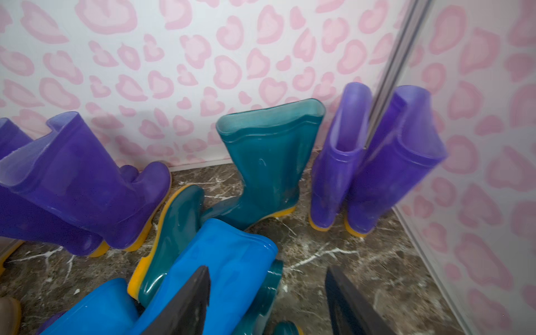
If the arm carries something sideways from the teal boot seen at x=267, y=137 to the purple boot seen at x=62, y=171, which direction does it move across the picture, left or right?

left

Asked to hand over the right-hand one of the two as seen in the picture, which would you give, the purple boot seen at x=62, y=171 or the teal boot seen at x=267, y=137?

the teal boot

